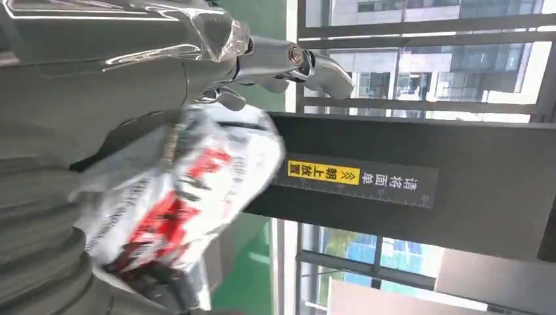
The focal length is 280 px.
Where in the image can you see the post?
(419, 190)

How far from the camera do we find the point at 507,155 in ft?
0.851

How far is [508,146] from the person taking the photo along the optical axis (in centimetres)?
25.8

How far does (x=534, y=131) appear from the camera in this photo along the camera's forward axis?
0.249 meters

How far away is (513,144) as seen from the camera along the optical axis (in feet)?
0.842

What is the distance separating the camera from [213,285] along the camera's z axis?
0.426 m

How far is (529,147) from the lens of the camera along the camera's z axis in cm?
25.3

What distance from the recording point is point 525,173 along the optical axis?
0.845 ft

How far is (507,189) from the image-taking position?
0.265 m
